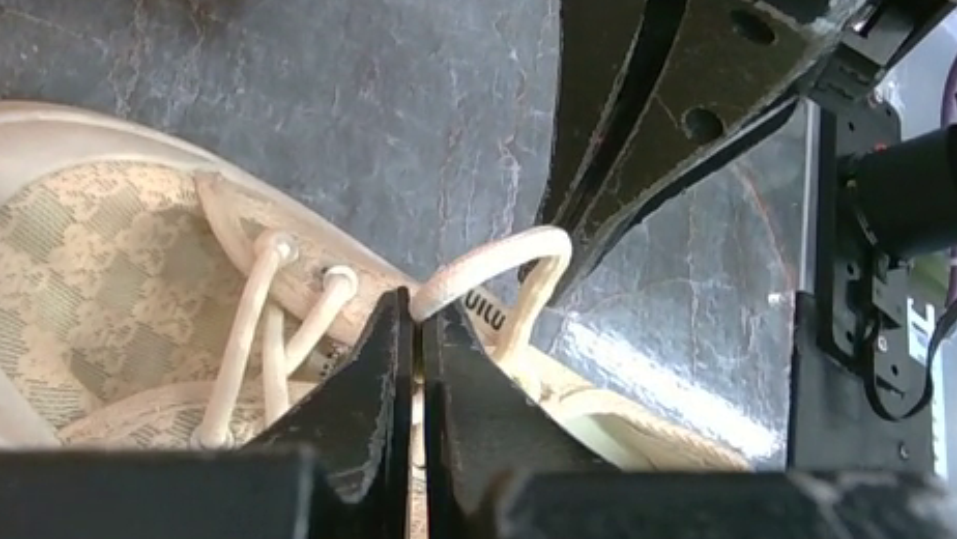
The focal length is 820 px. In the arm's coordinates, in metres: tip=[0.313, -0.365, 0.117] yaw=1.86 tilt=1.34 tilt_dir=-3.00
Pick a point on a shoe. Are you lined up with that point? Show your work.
Shoe: pixel (15, 272)
Spot straight below the gripper: (320, 359)
Gap right in the image ≈ -0.064 m
Gap up in the image ≈ 0.012 m
Image right, in the arm's axes = (cos(yaw), sin(yaw)) = (cos(1.86), sin(1.86)) = (-0.285, 0.958)
Image up, in the arm's axes = (-sin(yaw), cos(yaw)) = (-0.958, -0.285)
Move = gap right × image right + gap up × image up = -0.064 × (-0.285, 0.958) + 0.012 × (-0.958, -0.285) = (0.007, -0.065) m
Goal = tip + move = (0.313, -0.365) + (0.007, -0.065) = (0.320, -0.430) m
Length of the move = √(0.007² + (-0.065)²) = 0.065 m
Lined up (within 0.02 m)? 0.065 ≥ 0.02, so no
